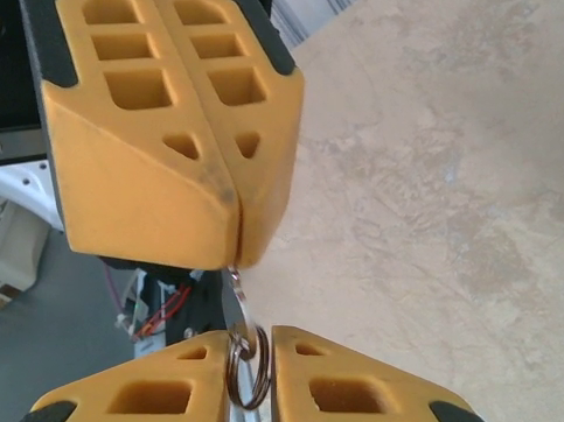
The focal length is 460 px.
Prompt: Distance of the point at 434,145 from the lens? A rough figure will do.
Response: around 39 cm

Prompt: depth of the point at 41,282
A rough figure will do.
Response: around 68 cm

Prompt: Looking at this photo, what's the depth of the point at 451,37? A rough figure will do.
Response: around 45 cm

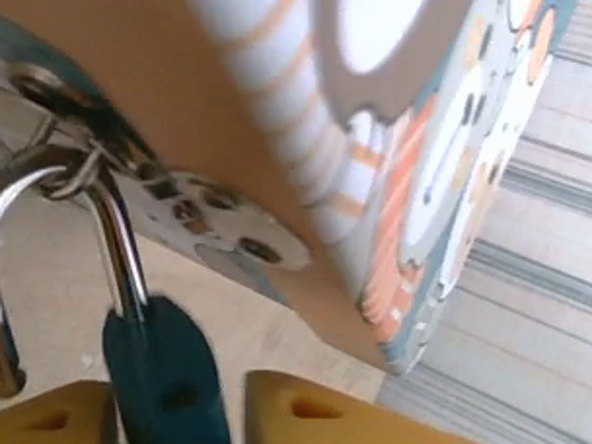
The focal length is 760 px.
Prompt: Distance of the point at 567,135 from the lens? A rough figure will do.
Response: around 66 cm

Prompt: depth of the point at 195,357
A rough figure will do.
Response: around 8 cm

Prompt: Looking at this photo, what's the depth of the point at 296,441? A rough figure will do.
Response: around 8 cm

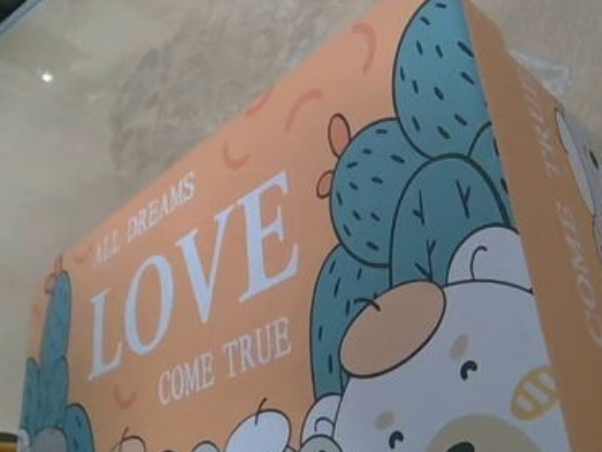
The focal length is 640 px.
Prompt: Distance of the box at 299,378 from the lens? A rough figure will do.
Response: around 11 cm

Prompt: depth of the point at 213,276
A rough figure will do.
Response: around 14 cm

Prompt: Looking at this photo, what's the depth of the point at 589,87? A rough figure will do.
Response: around 17 cm

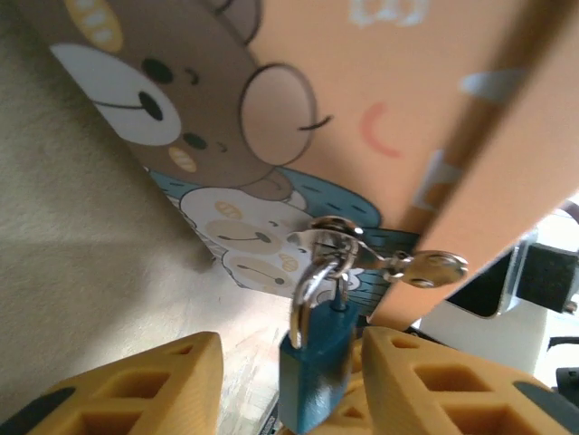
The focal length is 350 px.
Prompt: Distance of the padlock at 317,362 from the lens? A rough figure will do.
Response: around 8 cm

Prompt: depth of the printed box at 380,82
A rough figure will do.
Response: around 4 cm

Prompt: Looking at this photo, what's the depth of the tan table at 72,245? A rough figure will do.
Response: around 7 cm

